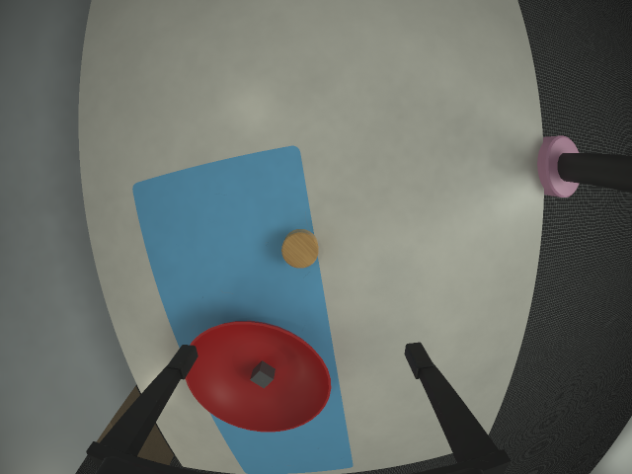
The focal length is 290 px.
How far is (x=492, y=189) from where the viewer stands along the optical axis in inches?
12.66

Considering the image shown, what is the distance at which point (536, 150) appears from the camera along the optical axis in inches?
12.20

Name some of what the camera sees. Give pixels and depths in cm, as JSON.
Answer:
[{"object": "cube", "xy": [263, 374], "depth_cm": 34.2}, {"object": "cylinder", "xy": [300, 248], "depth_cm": 30.9}, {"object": "bowl", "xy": [236, 365], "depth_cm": 36.5}]

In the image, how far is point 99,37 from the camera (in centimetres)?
26.0

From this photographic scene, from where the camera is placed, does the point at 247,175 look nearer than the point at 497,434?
Yes

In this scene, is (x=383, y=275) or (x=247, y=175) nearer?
(x=247, y=175)

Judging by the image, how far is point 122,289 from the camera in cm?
34.3

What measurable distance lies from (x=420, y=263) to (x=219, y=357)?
0.29m

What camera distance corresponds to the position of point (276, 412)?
1.184ft

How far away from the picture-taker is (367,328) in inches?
14.15

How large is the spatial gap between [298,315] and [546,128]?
4.491 ft

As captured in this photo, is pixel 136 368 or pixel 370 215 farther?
pixel 136 368

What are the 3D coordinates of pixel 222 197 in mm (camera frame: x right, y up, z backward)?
(-107, 46, -318)

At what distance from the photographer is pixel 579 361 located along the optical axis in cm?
128.2

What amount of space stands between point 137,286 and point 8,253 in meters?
0.35

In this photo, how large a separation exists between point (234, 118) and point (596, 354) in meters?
2.59

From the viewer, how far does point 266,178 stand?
0.32m

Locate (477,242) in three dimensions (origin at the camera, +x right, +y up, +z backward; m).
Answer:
(0.211, -0.007, -0.337)
